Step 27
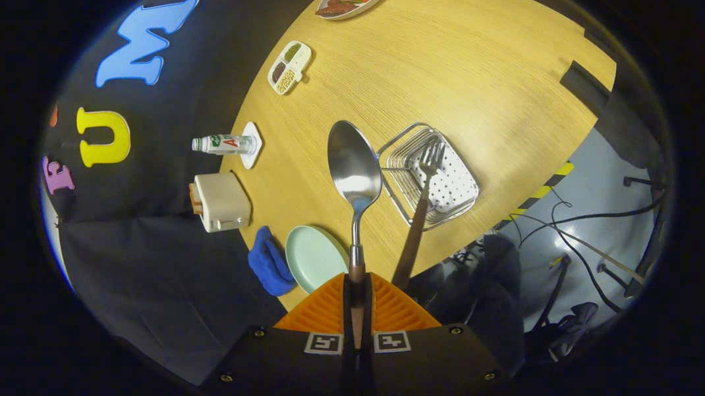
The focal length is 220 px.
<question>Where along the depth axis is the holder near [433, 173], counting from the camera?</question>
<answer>0.248 m</answer>
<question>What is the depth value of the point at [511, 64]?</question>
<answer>0.155 m</answer>
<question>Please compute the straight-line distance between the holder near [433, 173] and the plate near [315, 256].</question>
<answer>0.314 m</answer>
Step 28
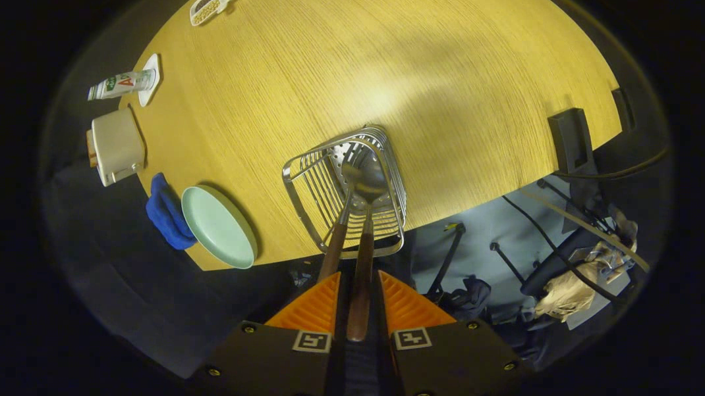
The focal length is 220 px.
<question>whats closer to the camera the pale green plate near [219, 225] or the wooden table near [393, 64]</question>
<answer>The wooden table</answer>
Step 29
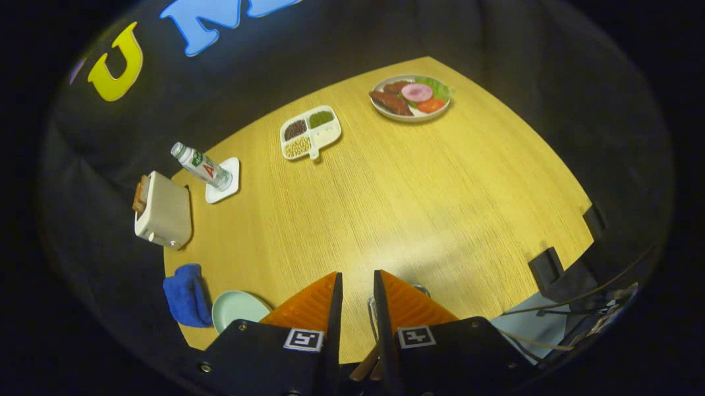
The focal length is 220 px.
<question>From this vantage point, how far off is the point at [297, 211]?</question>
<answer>0.416 m</answer>
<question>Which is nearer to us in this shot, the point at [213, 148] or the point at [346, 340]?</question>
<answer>The point at [346, 340]</answer>
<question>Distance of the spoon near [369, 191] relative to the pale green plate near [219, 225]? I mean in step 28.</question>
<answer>0.312 m</answer>
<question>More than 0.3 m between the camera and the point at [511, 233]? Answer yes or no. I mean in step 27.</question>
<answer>Yes</answer>
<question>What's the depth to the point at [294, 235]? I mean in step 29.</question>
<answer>0.390 m</answer>
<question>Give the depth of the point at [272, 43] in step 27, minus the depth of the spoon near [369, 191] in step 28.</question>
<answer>0.271 m</answer>
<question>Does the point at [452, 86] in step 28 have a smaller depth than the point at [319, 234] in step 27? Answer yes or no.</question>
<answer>Yes</answer>
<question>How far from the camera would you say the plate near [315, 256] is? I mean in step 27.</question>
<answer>0.438 m</answer>
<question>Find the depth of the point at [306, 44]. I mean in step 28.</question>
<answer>0.167 m</answer>
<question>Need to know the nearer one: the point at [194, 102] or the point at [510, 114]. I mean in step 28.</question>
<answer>The point at [510, 114]</answer>
